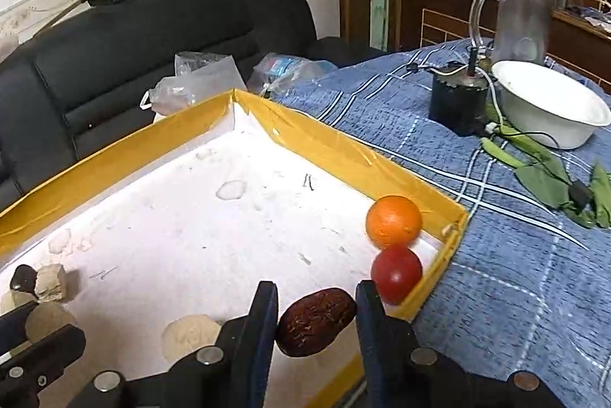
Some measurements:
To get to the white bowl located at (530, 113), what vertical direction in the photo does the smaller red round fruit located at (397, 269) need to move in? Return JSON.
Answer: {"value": "up"}
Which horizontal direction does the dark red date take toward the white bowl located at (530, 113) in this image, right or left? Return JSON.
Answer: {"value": "right"}
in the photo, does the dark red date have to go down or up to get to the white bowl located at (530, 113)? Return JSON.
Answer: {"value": "up"}
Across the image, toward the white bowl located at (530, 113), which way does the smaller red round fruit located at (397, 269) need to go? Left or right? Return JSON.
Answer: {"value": "right"}
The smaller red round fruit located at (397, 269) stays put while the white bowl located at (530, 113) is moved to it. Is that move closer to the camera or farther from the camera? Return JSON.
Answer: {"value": "closer"}
